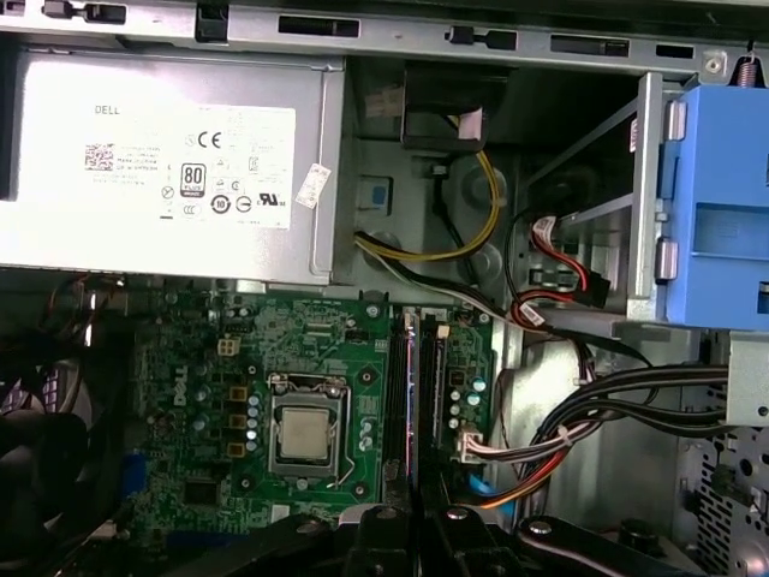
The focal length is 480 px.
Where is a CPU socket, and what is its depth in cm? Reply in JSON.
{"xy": [308, 414], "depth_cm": 30.5}
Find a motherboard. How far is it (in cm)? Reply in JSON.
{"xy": [260, 391], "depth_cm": 31.0}
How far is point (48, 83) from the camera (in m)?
0.17
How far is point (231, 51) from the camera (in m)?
0.16
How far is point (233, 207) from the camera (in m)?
0.17
